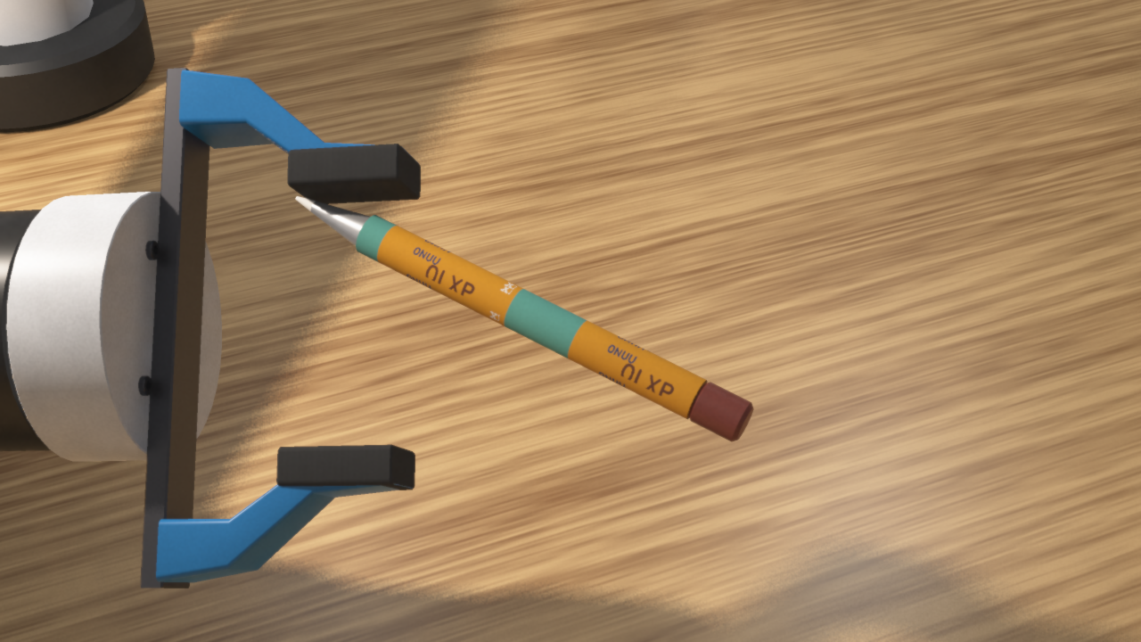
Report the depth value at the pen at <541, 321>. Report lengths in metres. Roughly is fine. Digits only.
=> 0.35
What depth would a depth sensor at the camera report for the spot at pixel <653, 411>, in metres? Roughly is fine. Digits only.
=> 0.54
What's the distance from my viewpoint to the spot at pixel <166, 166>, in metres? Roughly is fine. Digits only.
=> 0.38
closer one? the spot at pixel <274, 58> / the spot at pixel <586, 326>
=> spot at pixel <586, 326>
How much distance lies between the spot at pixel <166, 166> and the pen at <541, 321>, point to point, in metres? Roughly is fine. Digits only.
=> 0.11
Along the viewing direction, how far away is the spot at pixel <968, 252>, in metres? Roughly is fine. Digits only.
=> 0.62
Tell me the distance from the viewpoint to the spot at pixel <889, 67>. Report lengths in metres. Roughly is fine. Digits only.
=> 0.75
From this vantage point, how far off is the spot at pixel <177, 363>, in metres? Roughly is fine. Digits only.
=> 0.37
